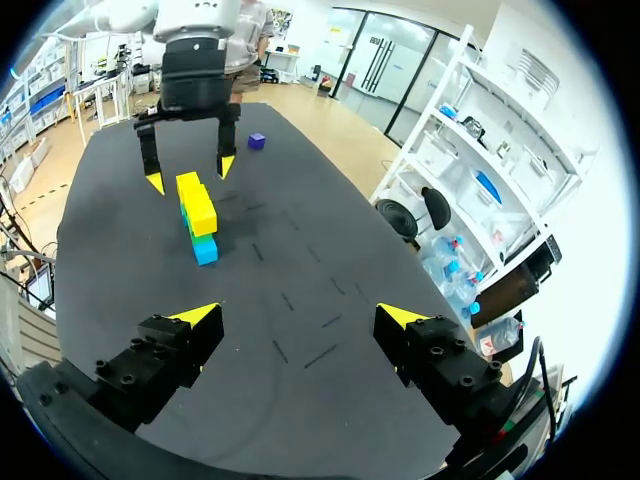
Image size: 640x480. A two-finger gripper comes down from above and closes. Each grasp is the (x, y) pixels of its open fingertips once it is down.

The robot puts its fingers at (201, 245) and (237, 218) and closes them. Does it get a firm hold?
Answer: No

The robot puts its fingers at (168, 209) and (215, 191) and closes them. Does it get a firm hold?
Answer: Yes

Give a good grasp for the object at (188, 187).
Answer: [[179, 217], [215, 205]]

